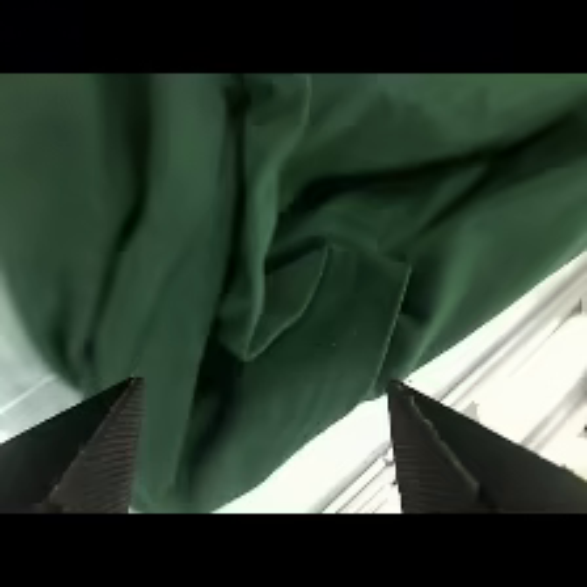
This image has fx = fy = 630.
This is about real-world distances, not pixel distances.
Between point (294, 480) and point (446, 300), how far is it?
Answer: 150 millimetres or so.
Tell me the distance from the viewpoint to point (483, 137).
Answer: 274 millimetres from the camera.
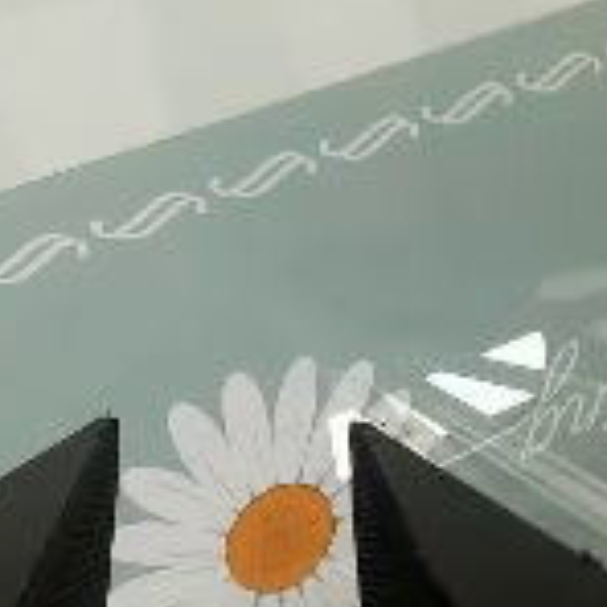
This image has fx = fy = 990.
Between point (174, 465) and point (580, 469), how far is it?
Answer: 160 millimetres or so.
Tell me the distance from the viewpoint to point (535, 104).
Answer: 311 millimetres from the camera.
